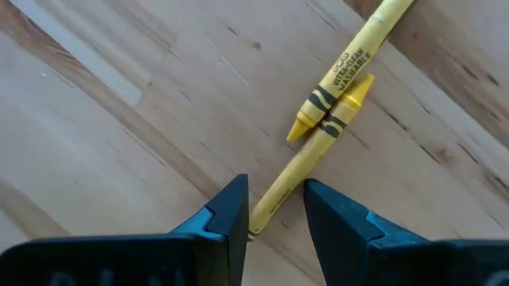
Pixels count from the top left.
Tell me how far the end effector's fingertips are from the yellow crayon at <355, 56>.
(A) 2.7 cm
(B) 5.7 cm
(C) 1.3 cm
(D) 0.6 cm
B
